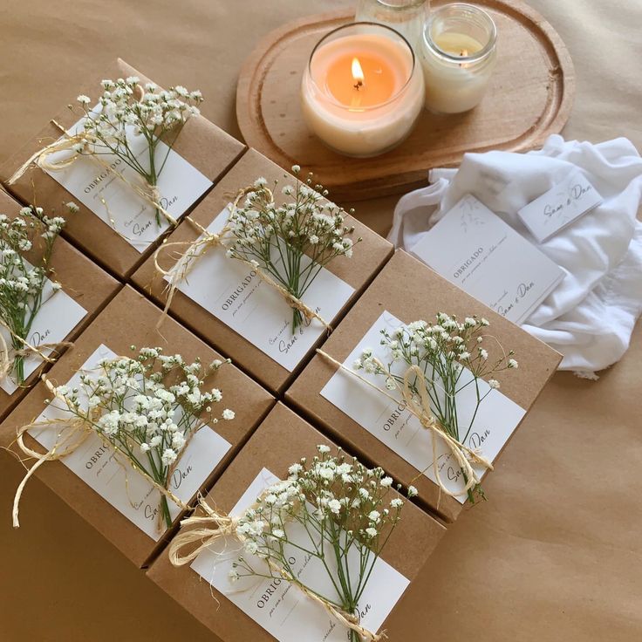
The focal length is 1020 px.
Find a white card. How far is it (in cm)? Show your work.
Position in the image: (408, 425)
Edge pixels: (333, 376), (501, 449)
Size in the image = sqrt((501 - 333)^2 + (449 - 376)^2) = 183 px
Real size: about 10.8 cm
Distance from the camera = focal length * real size / size in the image = 1020 * 10.8 / 183 = 60.2 cm
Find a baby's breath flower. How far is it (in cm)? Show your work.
Position in the image: (438, 366)
Edge pixels: (366, 349), (497, 387)
Size in the image = sqrt((497 - 366)^2 + (387 - 349)^2) = 136 px
Real size: about 8.1 cm
Distance from the camera = focal length * real size / size in the image = 1020 * 8.1 / 136 = 60.8 cm
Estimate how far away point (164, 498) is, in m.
0.600
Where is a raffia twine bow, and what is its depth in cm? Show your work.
Position in the image: (228, 529)
Edge pixels: (182, 521), (386, 636)
Size in the image = sqrt((386 - 182)^2 + (636 - 521)^2) = 234 px
Real size: about 13.5 cm
Distance from the camera = focal length * real size / size in the image = 1020 * 13.5 / 234 = 58.8 cm
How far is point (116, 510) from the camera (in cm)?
60.5
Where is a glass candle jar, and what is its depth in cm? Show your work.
Position in the image: (362, 89)
Edge pixels: (353, 155), (371, 23)
Size in the image = sqrt((371 - 353)^2 + (155 - 23)^2) = 133 px
Real size: about 9.1 cm
Distance from the camera = focal length * real size / size in the image = 1020 * 9.1 / 133 = 69.8 cm
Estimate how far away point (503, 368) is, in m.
0.611
